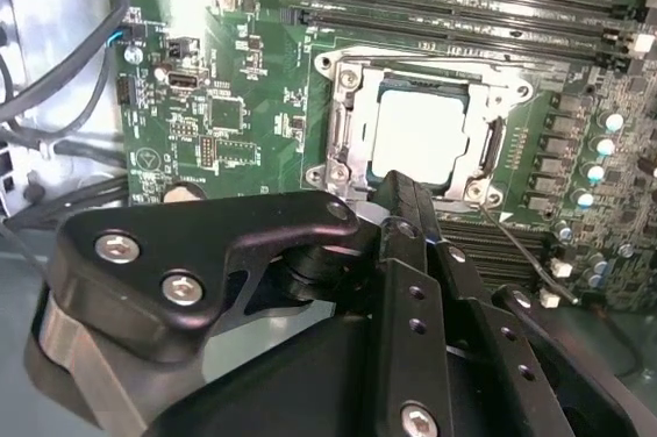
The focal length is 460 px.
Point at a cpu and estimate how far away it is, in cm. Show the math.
Position in the image: (425, 131)
Endpoints: (374, 130), (465, 144)
Span in pixels = √((465 − 374)² + (144 − 130)²) = 92 px
Real span ≈ 4.5 cm
Depth = focal length × real span ÷ span in pixels = 460 × 4.5 ÷ 92 = 22.5 cm
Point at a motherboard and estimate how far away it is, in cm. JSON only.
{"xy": [221, 122], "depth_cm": 22.8}
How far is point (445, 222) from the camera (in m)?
0.251
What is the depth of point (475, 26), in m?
0.206
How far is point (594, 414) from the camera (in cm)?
9.4
